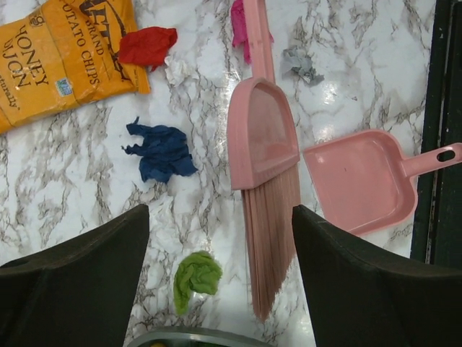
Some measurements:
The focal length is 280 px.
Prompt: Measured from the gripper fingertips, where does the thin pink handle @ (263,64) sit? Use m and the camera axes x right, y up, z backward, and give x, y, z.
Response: [0.023, 0.079, -0.004]

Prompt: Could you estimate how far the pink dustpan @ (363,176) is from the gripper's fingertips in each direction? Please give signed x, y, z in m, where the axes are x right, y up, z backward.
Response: [0.199, 0.019, -0.267]

